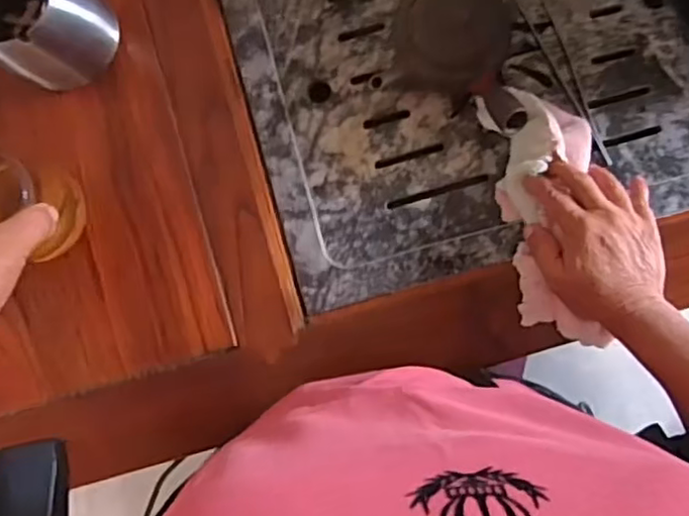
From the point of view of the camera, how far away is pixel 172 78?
1.768ft

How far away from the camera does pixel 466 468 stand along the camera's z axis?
9.82 inches

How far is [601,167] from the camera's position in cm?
52.4

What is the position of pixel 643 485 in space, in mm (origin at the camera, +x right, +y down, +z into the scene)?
(111, 84, 232)

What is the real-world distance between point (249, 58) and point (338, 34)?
0.08 metres

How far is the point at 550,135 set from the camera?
505 mm

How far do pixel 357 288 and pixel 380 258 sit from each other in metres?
0.03

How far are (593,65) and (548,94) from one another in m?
0.05

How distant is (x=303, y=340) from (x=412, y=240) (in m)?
0.12

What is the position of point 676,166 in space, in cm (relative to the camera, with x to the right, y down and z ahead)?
(28.4, -7.9, 52.3)

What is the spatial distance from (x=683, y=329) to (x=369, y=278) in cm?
24.4

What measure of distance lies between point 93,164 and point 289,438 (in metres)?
0.33

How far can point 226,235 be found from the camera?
527 millimetres

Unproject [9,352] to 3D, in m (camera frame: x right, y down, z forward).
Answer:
(-0.254, 0.072, 0.548)

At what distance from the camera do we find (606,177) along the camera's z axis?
496mm

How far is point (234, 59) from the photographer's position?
56.4 centimetres

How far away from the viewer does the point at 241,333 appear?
52.4cm

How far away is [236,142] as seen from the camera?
0.53m
